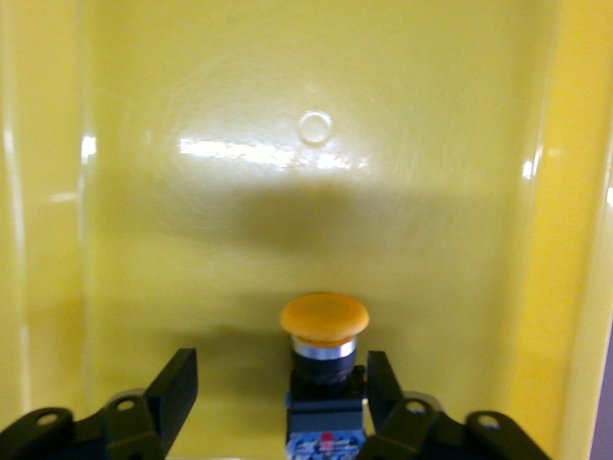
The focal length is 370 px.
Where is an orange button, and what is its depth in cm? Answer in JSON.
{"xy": [325, 320], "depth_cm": 15.8}
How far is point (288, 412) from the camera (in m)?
0.16
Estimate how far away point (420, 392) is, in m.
0.19
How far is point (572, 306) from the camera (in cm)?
16.5
